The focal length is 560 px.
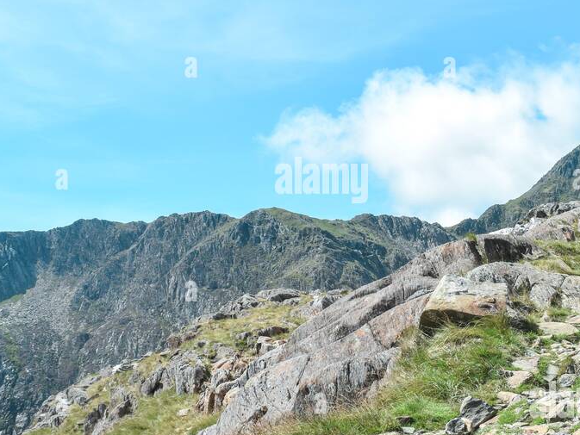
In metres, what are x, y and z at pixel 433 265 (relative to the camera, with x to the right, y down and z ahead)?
(5.77, 1.95, 21.85)

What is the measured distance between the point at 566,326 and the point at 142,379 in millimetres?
40968

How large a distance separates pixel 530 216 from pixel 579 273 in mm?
30882

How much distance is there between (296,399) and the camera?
543 inches

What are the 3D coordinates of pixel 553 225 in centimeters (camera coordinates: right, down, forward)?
(1470, 47, 3010)

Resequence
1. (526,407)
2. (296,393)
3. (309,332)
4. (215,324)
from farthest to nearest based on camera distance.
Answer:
(215,324)
(309,332)
(296,393)
(526,407)

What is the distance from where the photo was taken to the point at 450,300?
1501cm

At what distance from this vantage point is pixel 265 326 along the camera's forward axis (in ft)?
136

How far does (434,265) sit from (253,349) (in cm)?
1651

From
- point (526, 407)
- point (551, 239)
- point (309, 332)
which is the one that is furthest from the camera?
point (551, 239)

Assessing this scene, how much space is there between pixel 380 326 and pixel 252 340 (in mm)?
22447

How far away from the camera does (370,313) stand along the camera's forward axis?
63.0 ft

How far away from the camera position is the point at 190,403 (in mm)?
30434

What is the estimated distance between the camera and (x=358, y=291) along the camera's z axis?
88.9 ft

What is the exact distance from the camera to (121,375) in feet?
210

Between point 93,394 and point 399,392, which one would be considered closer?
point 399,392

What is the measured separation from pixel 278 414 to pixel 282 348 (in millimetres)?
8885

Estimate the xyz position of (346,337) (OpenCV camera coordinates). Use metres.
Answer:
(1.76, 3.69, 16.90)

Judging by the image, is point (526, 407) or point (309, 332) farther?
point (309, 332)

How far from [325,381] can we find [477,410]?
478 cm

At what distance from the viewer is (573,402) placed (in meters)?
9.14

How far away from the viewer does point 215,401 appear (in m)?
25.8

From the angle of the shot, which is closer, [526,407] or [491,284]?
[526,407]
